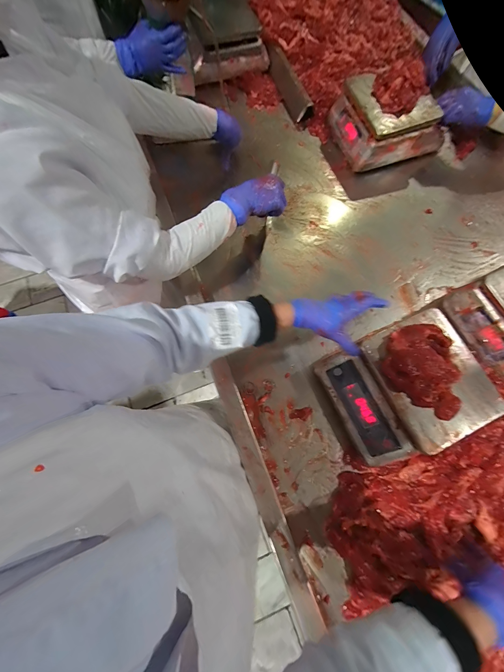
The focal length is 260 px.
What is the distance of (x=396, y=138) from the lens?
2.283 ft

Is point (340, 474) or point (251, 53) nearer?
point (340, 474)

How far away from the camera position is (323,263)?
2.255 ft

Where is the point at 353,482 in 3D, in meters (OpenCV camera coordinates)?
(0.200, 0.289, 0.520)

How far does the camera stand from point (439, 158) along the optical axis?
77.3cm

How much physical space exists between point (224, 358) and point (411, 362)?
0.35 metres

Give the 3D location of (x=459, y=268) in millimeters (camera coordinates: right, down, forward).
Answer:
(536, -174, 683)

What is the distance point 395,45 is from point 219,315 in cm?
111.0

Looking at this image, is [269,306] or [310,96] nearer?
[269,306]

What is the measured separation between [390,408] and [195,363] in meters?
0.37

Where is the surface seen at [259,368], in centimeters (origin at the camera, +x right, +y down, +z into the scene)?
(1.7, 7.1, 58.4)

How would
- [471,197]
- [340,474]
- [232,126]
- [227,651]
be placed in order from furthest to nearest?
1. [471,197]
2. [232,126]
3. [340,474]
4. [227,651]

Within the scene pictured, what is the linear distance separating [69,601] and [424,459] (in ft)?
1.99

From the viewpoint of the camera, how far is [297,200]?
29.03 inches

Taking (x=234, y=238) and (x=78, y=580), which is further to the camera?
(x=234, y=238)

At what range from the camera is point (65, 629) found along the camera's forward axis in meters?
0.11

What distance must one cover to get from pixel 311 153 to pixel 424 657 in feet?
3.38

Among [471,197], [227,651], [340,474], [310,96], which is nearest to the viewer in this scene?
[227,651]

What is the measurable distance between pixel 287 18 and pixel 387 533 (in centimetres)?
142.7

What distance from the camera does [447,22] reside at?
705mm

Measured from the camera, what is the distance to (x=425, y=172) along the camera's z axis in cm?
76.6

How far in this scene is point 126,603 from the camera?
5.03 inches

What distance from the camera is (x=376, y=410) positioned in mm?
505
